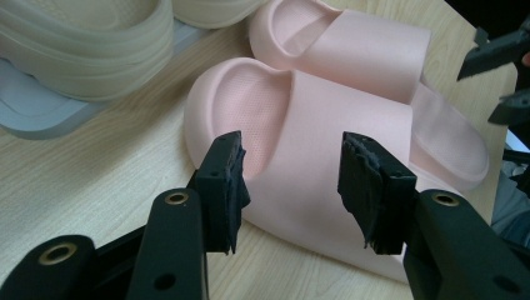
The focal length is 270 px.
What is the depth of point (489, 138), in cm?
32.3
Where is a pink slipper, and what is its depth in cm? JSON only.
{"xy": [291, 109], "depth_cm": 16.2}
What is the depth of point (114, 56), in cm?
14.0
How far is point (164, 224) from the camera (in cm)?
6.3
